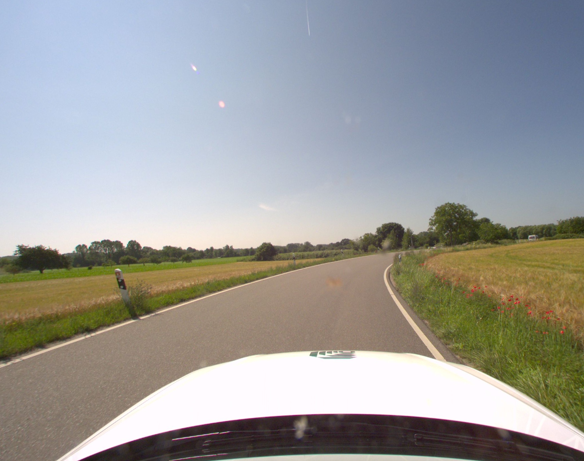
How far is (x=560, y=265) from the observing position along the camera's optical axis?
14582mm

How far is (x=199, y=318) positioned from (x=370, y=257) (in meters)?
28.1

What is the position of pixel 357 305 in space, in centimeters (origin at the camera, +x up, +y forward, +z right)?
(-188, 680, 169)

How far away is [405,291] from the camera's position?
8.34 meters

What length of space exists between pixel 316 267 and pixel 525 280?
12945 mm

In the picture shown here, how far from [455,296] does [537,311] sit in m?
2.11

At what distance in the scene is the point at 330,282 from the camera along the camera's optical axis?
11.5 metres

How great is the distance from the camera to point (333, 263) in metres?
23.9

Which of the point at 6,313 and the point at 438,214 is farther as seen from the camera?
the point at 438,214

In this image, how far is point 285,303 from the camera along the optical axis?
294 inches

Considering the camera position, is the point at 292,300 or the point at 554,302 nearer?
the point at 554,302

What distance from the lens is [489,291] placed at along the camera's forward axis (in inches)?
270

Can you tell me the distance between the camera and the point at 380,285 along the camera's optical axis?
10180 mm

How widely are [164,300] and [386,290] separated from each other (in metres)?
6.74

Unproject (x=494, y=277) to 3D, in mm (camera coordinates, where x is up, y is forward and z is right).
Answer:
(-1825, 9989, 8025)

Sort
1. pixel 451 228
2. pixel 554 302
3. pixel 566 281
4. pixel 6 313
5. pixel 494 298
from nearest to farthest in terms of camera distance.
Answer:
1. pixel 554 302
2. pixel 494 298
3. pixel 566 281
4. pixel 6 313
5. pixel 451 228

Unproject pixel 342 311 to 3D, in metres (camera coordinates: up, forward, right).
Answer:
(-1.88, 6.35, 1.21)

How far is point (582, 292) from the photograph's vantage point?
6458mm

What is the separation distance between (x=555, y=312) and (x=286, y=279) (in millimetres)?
9808

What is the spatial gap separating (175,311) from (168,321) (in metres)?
0.99

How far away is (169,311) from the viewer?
7.00m

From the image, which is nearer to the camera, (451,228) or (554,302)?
(554,302)

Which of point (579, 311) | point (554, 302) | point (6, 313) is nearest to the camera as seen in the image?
point (579, 311)
